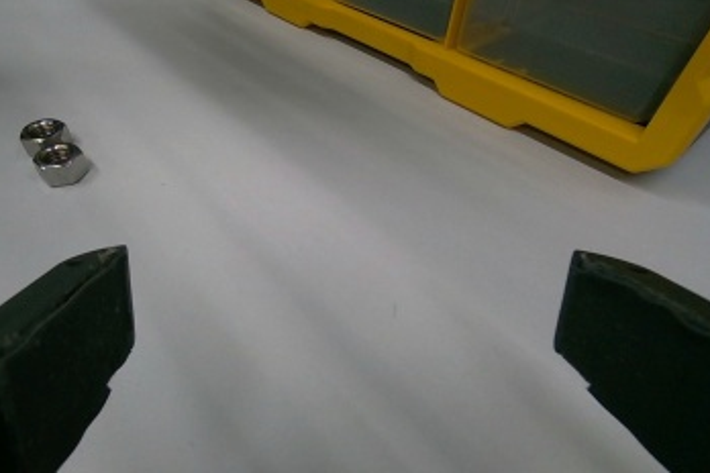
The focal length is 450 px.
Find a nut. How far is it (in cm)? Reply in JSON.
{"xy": [60, 162], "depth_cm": 21.8}
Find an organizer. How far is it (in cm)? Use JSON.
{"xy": [584, 60], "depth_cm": 22.4}
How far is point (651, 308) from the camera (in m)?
0.065
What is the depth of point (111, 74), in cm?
30.5
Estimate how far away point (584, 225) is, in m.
0.202
